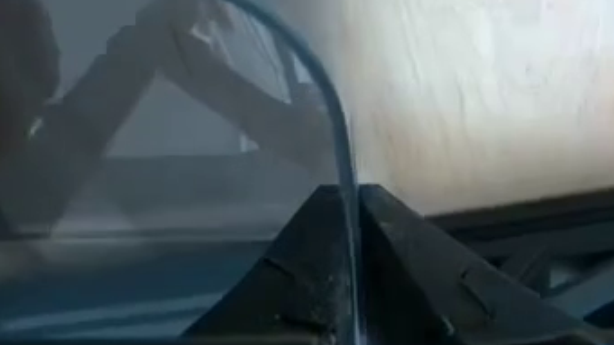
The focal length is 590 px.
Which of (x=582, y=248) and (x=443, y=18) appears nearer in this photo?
(x=443, y=18)

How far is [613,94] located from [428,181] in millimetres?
66

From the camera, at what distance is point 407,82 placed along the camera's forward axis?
18.4 centimetres

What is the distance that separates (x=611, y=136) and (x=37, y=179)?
0.19 meters

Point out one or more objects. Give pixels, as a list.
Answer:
- clear container [94, 102]

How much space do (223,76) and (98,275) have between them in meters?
0.09

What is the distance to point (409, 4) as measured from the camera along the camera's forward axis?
0.545 ft

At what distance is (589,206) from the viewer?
20.8 centimetres

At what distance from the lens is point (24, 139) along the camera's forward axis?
0.19 meters

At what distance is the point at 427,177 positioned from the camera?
210 millimetres

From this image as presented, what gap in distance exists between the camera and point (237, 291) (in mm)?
69

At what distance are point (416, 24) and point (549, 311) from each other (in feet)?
0.39

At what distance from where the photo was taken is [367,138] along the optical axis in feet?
0.66

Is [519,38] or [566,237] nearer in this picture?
[519,38]

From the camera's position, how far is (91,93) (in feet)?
0.58

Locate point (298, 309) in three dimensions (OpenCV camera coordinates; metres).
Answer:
(-0.001, 0.015, 0.065)

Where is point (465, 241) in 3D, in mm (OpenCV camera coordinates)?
(57, 25, 217)

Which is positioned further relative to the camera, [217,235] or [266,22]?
[217,235]
